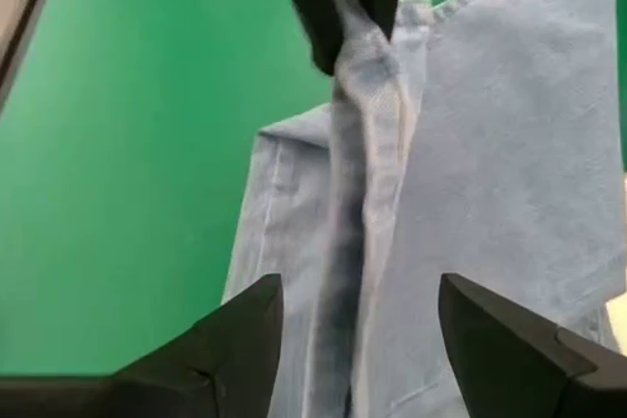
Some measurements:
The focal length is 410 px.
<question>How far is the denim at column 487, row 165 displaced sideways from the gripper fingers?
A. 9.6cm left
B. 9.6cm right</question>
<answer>B</answer>
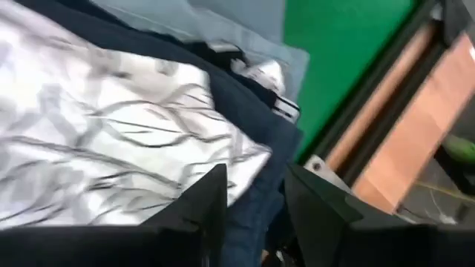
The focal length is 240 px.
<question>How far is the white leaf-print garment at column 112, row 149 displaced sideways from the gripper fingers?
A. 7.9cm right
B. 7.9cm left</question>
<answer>B</answer>
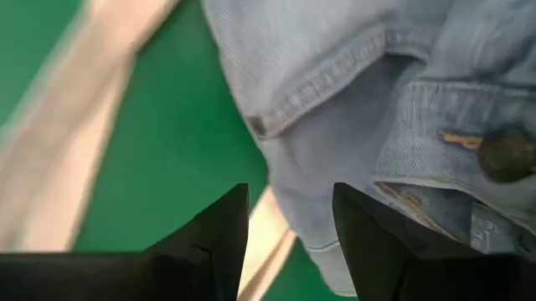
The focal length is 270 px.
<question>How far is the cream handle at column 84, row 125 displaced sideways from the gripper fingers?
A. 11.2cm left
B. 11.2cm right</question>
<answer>A</answer>
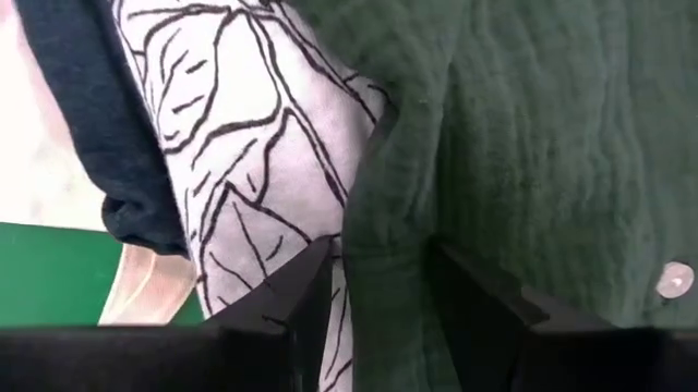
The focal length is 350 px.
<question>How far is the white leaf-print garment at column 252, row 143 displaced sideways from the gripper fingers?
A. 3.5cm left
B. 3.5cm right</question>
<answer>A</answer>
